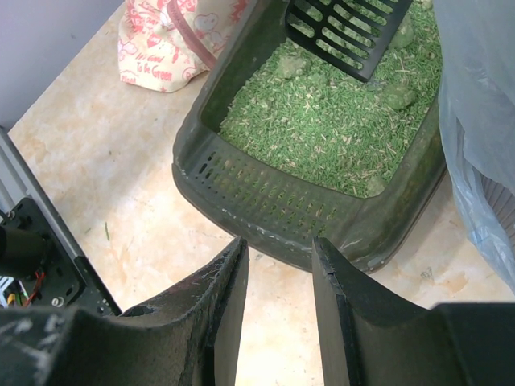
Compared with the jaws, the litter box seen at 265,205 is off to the left.
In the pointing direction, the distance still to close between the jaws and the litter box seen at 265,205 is 11.8 cm.
